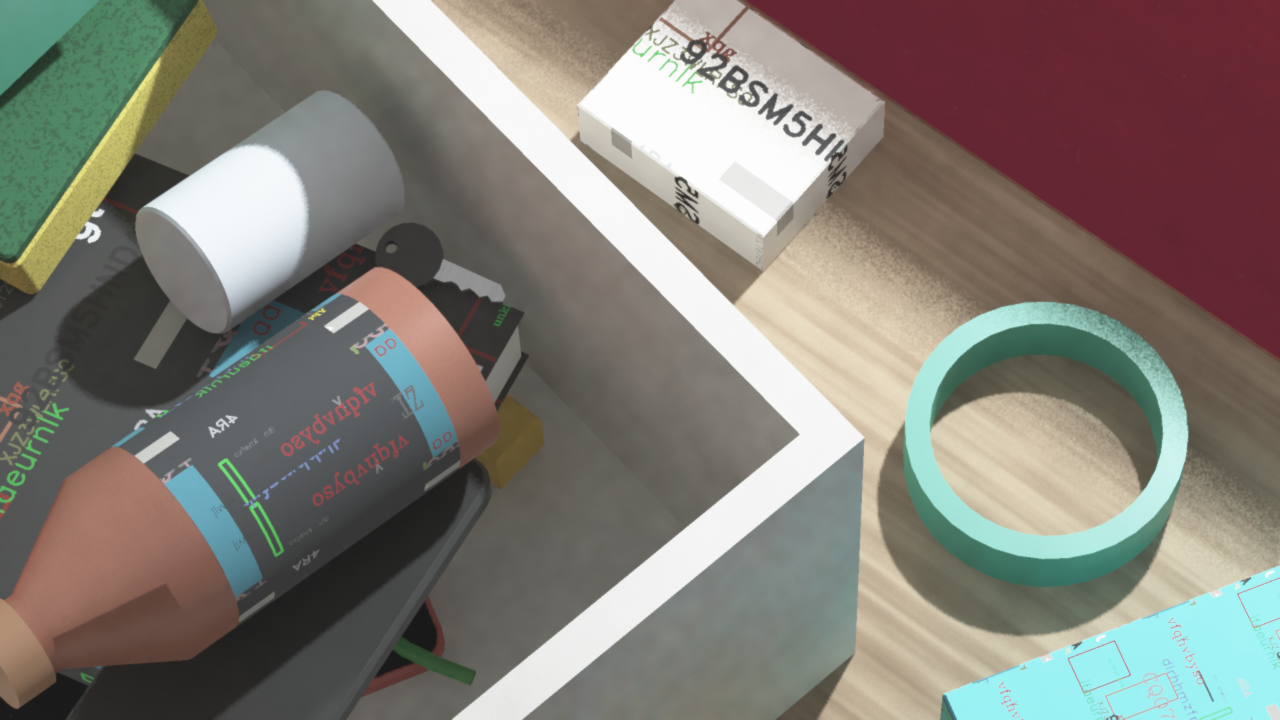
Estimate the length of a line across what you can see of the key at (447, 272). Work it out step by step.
Real span ≈ 4.4 cm
Edges: (383, 236), (502, 303)
Span in the image = √((502 - 383)² + (303 - 236)²) = 137 px
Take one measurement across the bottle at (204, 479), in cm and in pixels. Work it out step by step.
Real span ≈ 6.4 cm
Edges: (159, 414), (283, 593)
Span in the image = √((283 - 159)² + (593 - 414)²) = 218 px
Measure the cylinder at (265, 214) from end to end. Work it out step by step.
Real span ≈ 8.4 cm
Edges: (160, 285), (382, 137)
Span in the image = √((382 - 160)² + (285 - 137)²) = 267 px
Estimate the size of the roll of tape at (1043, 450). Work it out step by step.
Real span ≈ 9.5 cm
Edges: (1027, 585), (1062, 303)
Span in the image = √((1062 - 1027)² + (585 - 303)²) = 284 px
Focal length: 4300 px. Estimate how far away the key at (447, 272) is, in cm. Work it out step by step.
Depth = focal length · real span / span in the image = 4300 · 4.4 / 137 = 138.1 cm
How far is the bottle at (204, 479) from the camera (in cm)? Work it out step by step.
Depth = focal length · real span / span in the image = 4300 · 6.4 / 218 = 126.2 cm
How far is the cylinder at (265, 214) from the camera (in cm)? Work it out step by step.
Depth = focal length · real span / span in the image = 4300 · 8.4 / 267 = 135.3 cm
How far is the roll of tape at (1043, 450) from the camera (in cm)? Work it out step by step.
Depth = focal length · real span / span in the image = 4300 · 9.5 / 284 = 143.8 cm
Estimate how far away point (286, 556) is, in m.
1.25
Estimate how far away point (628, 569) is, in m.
1.41
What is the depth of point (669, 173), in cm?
144.6
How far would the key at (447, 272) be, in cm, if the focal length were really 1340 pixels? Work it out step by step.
Depth = focal length · real span / span in the image = 1340 · 4.4 / 137 = 43.0 cm
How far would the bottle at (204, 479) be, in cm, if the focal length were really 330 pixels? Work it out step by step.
Depth = focal length · real span / span in the image = 330 · 6.4 / 218 = 9.7 cm
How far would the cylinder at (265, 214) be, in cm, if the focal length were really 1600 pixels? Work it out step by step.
Depth = focal length · real span / span in the image = 1600 · 8.4 / 267 = 50.3 cm
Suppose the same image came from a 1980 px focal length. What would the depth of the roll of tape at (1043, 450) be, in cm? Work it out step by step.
Depth = focal length · real span / span in the image = 1980 · 9.5 / 284 = 66.2 cm
